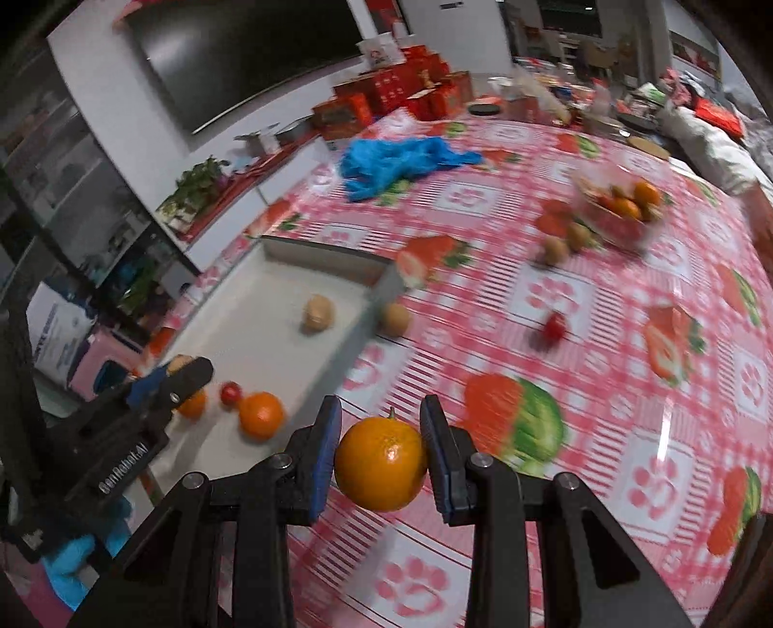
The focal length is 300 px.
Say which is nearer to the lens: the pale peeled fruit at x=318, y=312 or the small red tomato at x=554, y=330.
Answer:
The small red tomato is closer to the camera.
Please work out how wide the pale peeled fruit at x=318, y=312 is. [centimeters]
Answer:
2.6 cm, roughly.
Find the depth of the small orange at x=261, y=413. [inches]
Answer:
Roughly 7.9 in.
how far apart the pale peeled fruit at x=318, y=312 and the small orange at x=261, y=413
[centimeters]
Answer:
Just about 9.8 cm.
